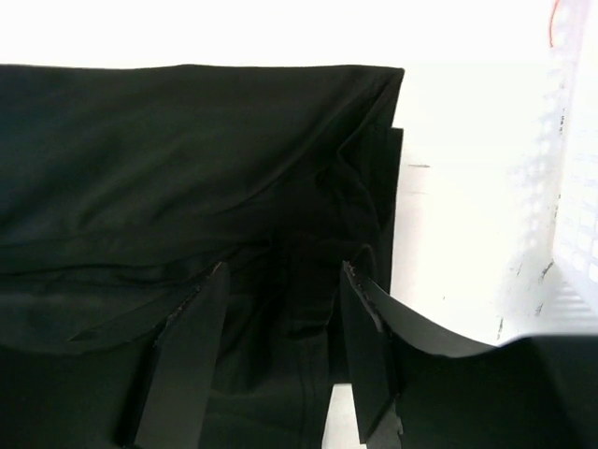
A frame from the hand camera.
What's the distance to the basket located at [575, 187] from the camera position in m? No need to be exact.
approx. 0.19 meters
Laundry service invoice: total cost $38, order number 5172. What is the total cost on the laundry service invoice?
$38
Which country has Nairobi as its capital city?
Kenya
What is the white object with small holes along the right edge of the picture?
Perforated plastic container
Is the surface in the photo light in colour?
Yes, the surface is white.
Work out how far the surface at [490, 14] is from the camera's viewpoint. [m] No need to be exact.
approx. 0.17 meters
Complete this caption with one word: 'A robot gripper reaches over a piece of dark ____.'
Fabric
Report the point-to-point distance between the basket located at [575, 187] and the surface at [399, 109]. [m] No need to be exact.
approx. 0.10 meters
